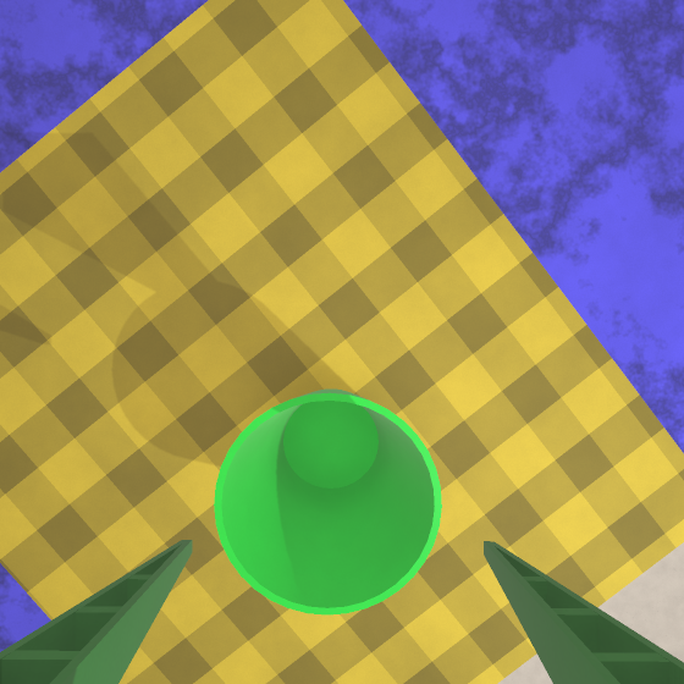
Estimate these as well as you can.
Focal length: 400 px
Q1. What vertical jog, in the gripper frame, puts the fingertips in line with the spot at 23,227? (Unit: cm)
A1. up: 13.2 cm

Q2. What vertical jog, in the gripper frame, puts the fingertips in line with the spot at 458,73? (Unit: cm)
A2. up: 22.3 cm

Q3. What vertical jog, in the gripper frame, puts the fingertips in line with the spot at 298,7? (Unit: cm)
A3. up: 25.8 cm

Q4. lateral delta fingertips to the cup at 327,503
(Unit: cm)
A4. left: 0.6 cm

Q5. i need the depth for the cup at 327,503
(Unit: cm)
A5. 23.0 cm

